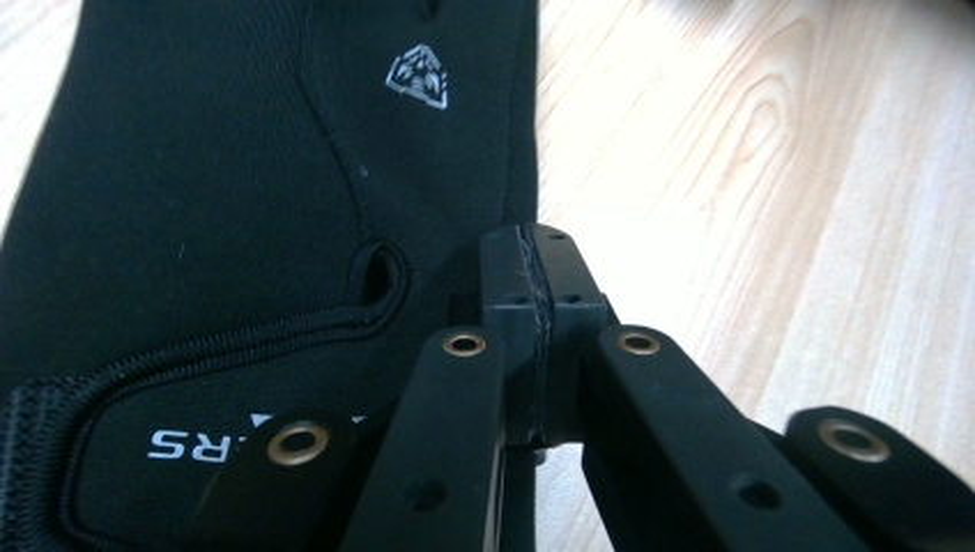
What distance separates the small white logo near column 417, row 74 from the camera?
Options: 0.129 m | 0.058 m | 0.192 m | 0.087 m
0.129 m
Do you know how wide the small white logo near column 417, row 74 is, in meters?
0.015 m
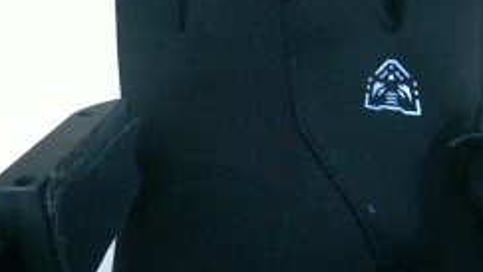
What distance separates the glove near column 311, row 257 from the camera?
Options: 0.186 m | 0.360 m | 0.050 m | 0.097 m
0.097 m
